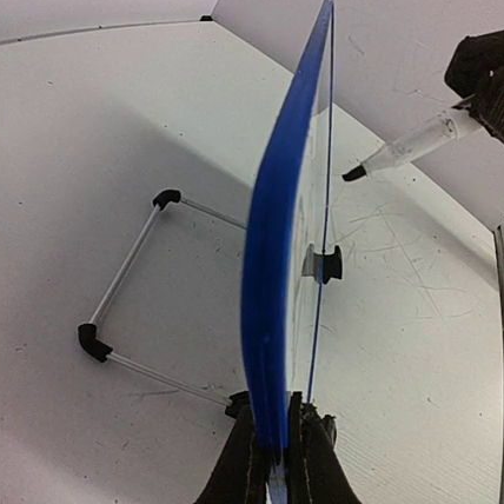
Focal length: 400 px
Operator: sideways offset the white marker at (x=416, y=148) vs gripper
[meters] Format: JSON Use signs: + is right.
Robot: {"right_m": 0.039}
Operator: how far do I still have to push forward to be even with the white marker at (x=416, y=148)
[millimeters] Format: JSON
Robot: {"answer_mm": 46}
